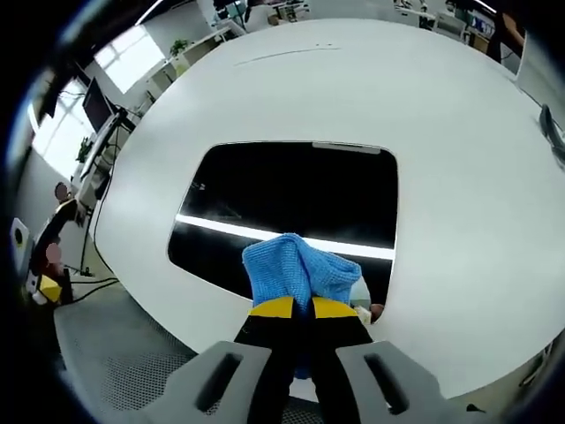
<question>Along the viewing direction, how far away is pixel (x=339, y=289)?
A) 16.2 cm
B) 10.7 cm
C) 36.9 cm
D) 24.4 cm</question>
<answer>B)</answer>
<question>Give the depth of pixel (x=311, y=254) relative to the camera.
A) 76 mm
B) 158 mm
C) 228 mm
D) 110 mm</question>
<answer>D)</answer>
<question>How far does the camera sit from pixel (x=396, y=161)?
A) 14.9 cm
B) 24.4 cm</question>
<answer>A)</answer>
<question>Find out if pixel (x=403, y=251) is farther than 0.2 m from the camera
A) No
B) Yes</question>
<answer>A)</answer>
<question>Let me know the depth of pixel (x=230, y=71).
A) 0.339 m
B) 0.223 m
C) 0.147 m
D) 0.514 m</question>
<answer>A)</answer>
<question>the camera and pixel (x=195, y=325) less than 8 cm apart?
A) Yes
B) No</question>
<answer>B)</answer>
